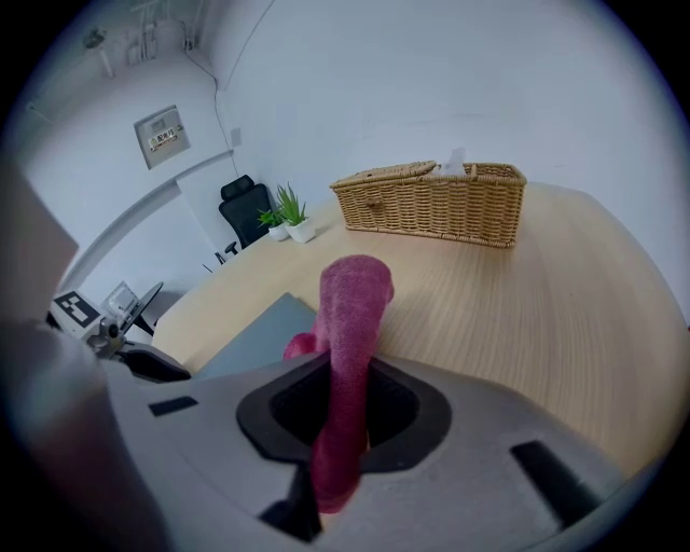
**Question:** Hey, which is nearer the camera, pixel x=443, y=217 or the pink cloth? Tell me briefly.
**Answer:** The pink cloth is nearer.

**Question:** Give me the depth of pixel x=280, y=170. In cm, please. No need to be exact. Tell me briefly.
**Answer:** Depth: 121 centimetres.

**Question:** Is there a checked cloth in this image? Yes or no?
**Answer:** no

